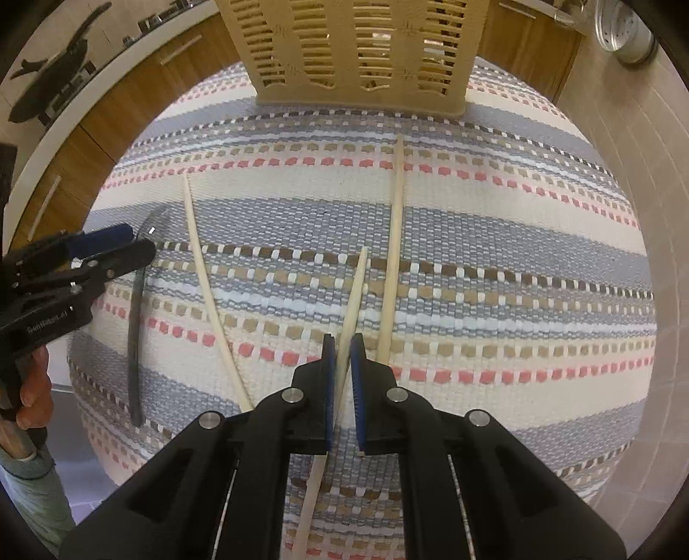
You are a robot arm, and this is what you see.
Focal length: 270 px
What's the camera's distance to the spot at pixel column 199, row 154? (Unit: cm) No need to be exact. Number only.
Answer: 19
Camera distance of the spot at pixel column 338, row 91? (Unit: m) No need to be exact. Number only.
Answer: 0.17
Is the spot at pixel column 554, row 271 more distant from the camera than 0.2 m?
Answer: No
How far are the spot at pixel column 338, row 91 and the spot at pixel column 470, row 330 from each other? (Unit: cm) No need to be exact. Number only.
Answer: 19
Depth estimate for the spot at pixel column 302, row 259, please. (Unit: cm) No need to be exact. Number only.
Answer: 15
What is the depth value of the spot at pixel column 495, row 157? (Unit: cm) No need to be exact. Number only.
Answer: 16
